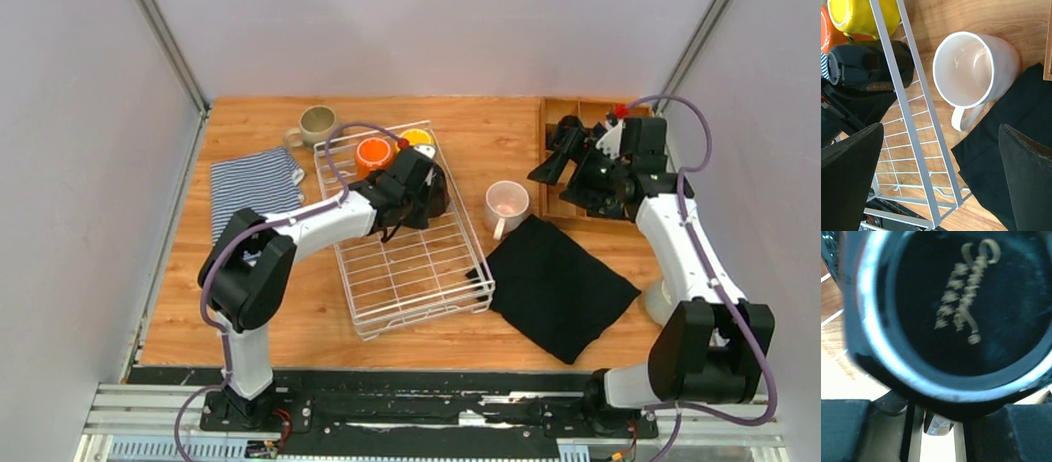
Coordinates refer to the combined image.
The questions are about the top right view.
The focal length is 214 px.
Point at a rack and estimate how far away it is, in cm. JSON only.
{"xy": [914, 53], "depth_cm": 34.4}
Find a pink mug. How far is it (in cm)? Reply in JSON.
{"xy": [970, 69], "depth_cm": 32.4}
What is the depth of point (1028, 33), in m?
0.277
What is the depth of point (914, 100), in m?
0.441
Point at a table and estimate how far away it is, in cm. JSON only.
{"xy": [994, 3], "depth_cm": 30.0}
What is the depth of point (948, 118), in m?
0.389
